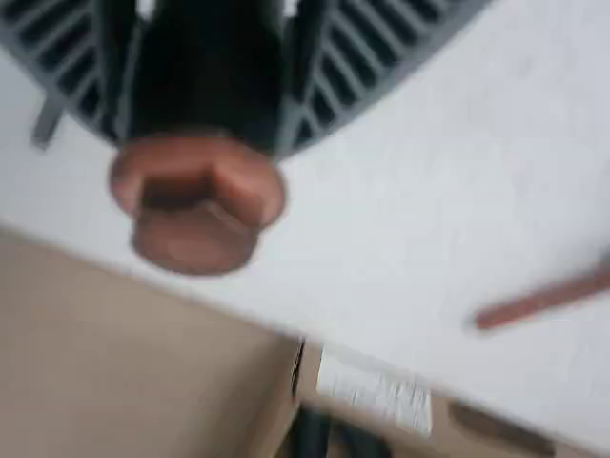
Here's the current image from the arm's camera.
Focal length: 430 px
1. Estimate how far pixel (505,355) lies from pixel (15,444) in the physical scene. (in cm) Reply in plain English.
A string stretched from pixel (15,444) to pixel (505,355) would measure 33.1 cm.
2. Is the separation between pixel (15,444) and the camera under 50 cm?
Yes
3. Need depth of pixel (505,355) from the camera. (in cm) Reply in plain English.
In this image, the depth of pixel (505,355) is roughly 29.5 cm.
